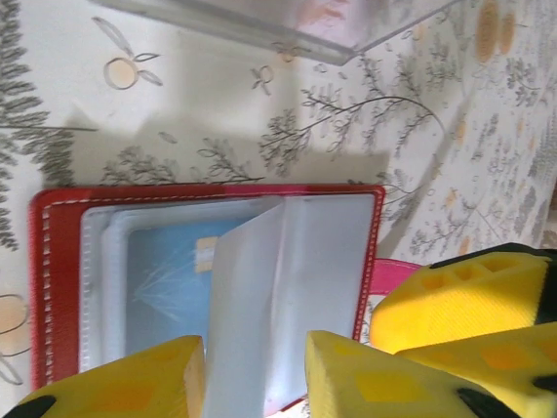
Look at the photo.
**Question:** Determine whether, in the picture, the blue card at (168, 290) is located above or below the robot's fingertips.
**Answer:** above

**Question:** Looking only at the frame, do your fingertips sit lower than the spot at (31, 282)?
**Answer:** yes

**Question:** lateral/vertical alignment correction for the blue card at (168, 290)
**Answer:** 0.026 m left and 0.001 m up

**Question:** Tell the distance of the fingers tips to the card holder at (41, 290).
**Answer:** 0.055 m

